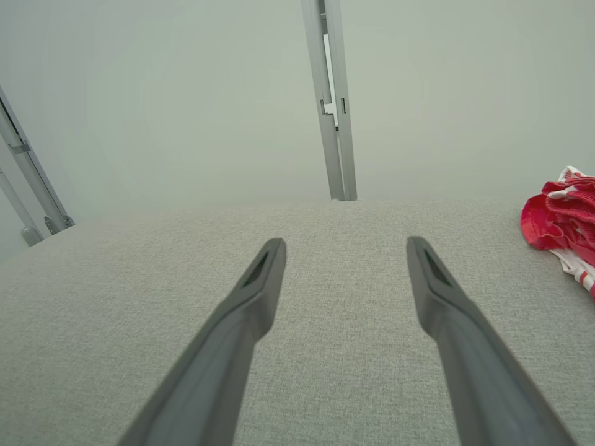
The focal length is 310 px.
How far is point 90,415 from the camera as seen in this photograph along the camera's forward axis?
0.818 feet

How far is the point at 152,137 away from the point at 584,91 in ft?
3.572

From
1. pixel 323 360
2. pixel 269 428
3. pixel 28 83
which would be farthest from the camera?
pixel 28 83

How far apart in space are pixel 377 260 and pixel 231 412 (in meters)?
0.284

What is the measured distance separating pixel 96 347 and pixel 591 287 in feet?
1.468

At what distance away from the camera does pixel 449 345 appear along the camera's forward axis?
0.227ft

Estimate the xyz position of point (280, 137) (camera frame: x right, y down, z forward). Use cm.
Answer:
(-4.2, -22.7, 82.1)

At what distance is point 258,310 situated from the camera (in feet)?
0.280

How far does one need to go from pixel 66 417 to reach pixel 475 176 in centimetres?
80.6

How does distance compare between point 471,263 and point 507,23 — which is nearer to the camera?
point 471,263

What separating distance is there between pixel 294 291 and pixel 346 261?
6.9 centimetres

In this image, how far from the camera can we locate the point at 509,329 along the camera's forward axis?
0.732 ft

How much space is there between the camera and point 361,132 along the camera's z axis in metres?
0.740

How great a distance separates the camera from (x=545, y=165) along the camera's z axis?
0.639 m

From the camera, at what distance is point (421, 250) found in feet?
0.315

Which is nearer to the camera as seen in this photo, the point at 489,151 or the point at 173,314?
the point at 173,314

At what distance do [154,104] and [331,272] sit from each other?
31.62 inches

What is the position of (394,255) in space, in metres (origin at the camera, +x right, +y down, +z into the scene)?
(0.109, 0.037, 0.333)

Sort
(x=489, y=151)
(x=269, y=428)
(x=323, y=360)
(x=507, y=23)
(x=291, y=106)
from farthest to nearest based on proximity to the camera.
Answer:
1. (x=291, y=106)
2. (x=489, y=151)
3. (x=507, y=23)
4. (x=323, y=360)
5. (x=269, y=428)

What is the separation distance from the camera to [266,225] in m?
0.463

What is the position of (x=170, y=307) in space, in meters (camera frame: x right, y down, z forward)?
(-0.129, 0.087, 0.333)

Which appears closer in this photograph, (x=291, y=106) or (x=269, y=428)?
(x=269, y=428)

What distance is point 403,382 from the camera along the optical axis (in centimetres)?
21.0
